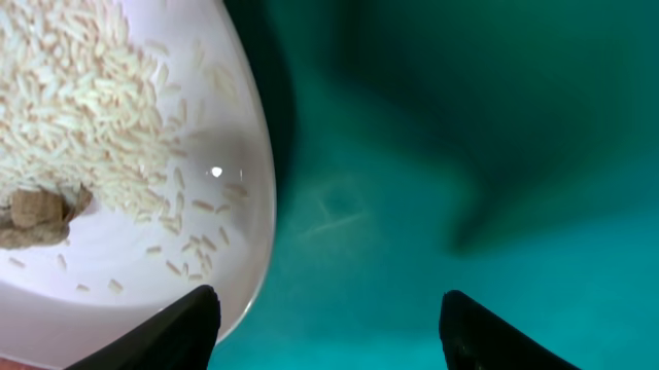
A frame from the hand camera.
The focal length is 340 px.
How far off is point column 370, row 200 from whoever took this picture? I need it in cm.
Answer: 10.2 cm
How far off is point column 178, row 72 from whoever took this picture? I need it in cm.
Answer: 8.4 cm
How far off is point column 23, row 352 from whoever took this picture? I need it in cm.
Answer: 13.3 cm
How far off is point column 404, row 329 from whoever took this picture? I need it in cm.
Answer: 12.7 cm
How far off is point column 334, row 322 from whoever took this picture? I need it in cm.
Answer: 13.0 cm
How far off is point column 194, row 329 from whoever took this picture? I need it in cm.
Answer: 7.9 cm
